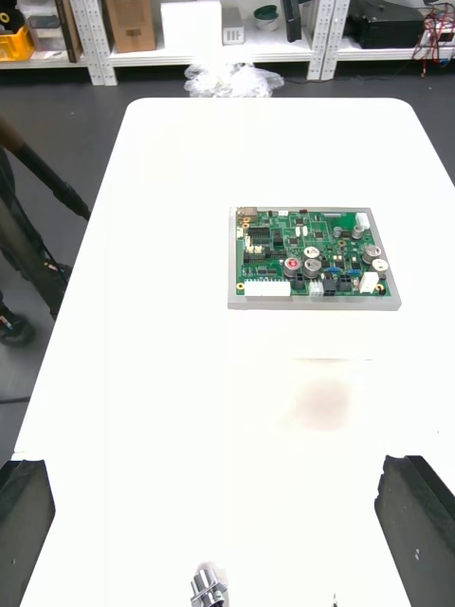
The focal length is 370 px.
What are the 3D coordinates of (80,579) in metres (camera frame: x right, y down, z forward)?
(-0.155, 0.298, 0.395)

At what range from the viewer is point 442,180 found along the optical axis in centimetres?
78.4

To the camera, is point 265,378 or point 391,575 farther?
point 265,378

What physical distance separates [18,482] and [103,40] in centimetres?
266.0

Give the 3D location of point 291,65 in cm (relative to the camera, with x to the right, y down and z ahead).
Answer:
(45.9, -161.9, 252.2)

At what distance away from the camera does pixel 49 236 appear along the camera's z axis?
5.331 ft

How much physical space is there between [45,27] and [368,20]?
196.3cm

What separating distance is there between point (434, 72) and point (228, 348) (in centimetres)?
288.2

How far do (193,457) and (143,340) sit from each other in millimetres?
190

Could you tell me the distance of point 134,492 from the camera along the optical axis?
44.4cm

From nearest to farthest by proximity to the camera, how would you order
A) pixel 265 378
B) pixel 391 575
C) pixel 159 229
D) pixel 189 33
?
pixel 391 575 → pixel 265 378 → pixel 159 229 → pixel 189 33

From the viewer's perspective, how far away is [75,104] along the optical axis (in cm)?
218.9

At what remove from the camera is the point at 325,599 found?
0.384m

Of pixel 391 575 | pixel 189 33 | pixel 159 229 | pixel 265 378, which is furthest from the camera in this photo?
pixel 189 33

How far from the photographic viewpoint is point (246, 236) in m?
0.493

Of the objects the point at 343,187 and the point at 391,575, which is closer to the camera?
the point at 391,575

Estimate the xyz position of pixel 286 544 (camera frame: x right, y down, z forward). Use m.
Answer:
(0.070, 0.273, 0.414)

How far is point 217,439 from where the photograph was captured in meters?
0.481

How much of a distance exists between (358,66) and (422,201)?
2.312 m

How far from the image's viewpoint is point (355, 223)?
506 millimetres

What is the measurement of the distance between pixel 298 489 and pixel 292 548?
61 millimetres

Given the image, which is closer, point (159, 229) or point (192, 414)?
point (192, 414)

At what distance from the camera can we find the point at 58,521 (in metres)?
0.426
